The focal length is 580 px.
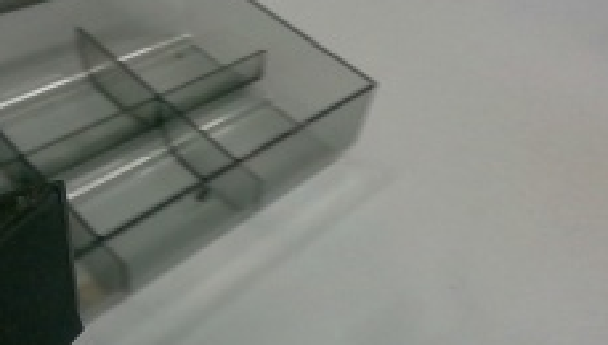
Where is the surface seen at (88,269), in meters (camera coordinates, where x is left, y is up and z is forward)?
(0.063, -0.028, 0.167)

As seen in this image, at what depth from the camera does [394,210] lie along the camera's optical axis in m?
0.251

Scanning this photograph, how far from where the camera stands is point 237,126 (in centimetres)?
26.9

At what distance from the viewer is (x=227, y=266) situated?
21.6cm

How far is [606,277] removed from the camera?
24.6cm

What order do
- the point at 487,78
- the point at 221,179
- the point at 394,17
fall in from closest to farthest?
the point at 221,179, the point at 487,78, the point at 394,17

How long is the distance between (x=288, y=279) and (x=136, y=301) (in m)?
0.055

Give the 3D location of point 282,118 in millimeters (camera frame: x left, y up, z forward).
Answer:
(10, 26, 277)

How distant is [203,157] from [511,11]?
0.863 ft

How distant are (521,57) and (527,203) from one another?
12.8cm

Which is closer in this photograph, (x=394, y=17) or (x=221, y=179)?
(x=221, y=179)

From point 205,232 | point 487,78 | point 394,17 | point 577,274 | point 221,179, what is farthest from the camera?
point 394,17

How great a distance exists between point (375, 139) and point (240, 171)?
0.103 metres

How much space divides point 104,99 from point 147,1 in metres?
0.058

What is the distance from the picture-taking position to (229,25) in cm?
28.1

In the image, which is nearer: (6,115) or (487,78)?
(6,115)

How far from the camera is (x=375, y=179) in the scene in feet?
0.861

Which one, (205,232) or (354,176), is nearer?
(205,232)

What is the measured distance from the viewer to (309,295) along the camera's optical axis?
0.214 m

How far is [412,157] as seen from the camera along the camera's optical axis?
10.89 inches

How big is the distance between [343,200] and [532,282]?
85 mm

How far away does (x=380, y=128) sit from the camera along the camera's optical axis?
288 millimetres

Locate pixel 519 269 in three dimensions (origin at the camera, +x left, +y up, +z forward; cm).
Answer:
(-9.0, -4.1, 24.0)
